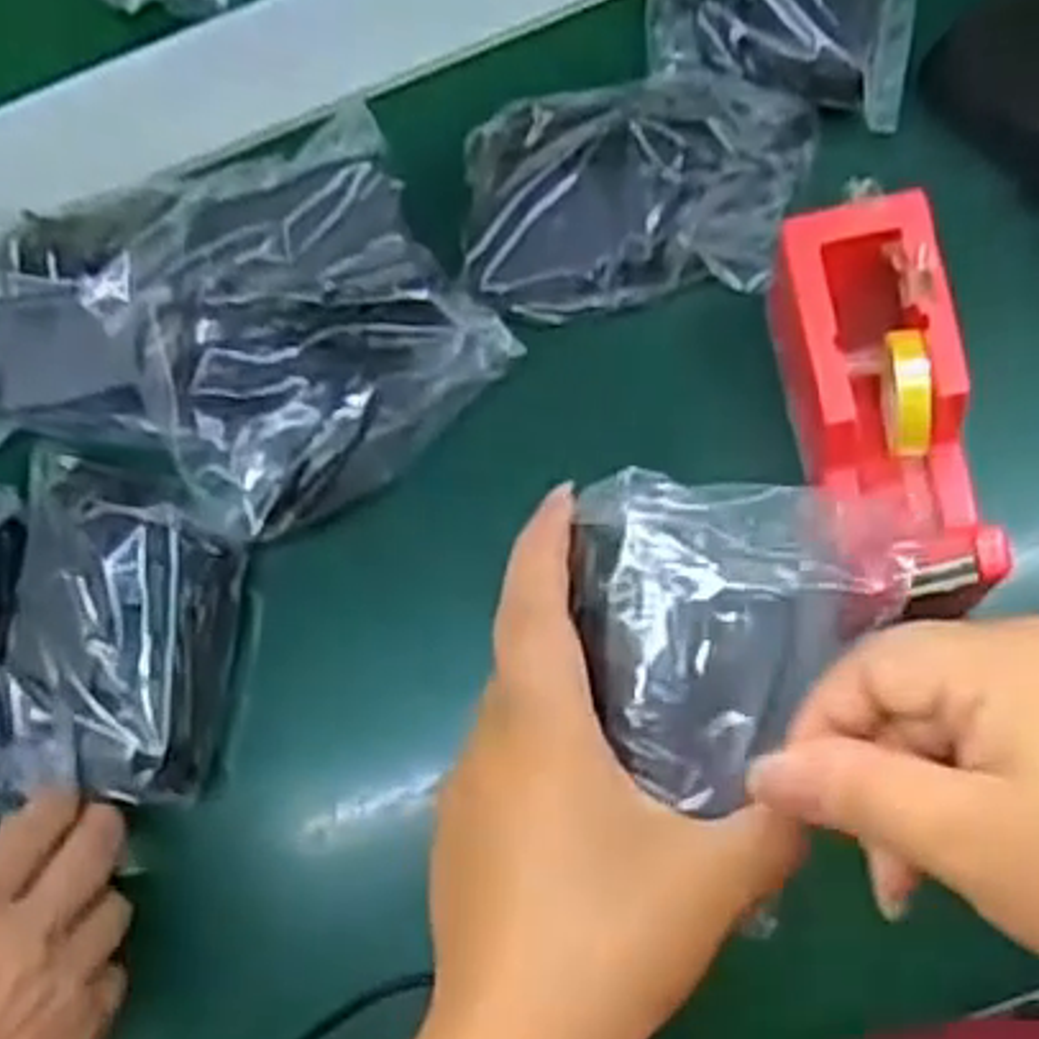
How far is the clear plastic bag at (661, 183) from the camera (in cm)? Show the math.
Endpoints: (467, 220), (812, 165)
Actual span: about 12.5 cm
Span in the image = sqrt((812 - 467)^2 + (220 - 165)^2) = 349 px
Focal length: about 1450 px
Depth = focal length * actual span / span in the image = 1450 * 12.5 / 349 = 51.9 cm
